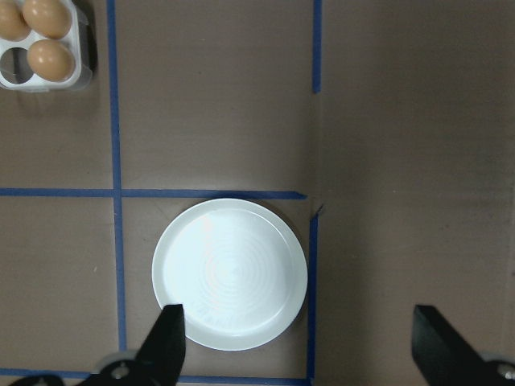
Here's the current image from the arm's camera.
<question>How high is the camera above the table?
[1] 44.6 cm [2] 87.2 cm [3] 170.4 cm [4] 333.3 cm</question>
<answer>1</answer>
